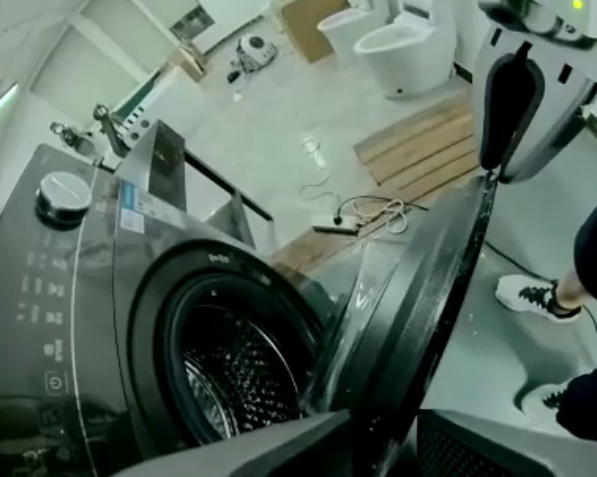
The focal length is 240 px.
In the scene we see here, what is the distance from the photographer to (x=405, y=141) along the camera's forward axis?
1216 mm

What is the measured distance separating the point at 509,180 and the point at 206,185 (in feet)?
7.142

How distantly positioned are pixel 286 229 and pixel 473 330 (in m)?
1.158

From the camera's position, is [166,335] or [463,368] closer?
[166,335]

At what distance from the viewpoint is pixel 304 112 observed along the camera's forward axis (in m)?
1.964

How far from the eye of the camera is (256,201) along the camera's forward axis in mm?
1751

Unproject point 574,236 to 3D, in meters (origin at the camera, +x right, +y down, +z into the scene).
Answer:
(0.923, -0.079, 0.484)

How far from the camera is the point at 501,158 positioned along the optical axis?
0.149 m

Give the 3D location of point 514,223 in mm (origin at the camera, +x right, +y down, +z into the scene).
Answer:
(730, -98, 623)

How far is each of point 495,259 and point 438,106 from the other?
44.37 inches

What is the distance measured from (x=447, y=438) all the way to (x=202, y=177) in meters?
2.351

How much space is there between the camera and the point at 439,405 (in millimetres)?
502

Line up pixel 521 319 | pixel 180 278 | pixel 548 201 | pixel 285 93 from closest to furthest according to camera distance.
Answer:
pixel 180 278 → pixel 521 319 → pixel 548 201 → pixel 285 93

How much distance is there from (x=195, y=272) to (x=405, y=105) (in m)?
1.703

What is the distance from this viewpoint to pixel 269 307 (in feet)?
1.739

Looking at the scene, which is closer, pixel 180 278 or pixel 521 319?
pixel 180 278

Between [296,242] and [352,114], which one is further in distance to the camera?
[352,114]

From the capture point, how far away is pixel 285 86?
7.694ft

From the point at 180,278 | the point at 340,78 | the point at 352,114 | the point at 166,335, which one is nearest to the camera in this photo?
the point at 166,335

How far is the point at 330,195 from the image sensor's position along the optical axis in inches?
56.50

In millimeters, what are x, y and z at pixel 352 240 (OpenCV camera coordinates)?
(207, 5, 919)

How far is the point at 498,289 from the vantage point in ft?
1.778

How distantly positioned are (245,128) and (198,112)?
3.998 feet
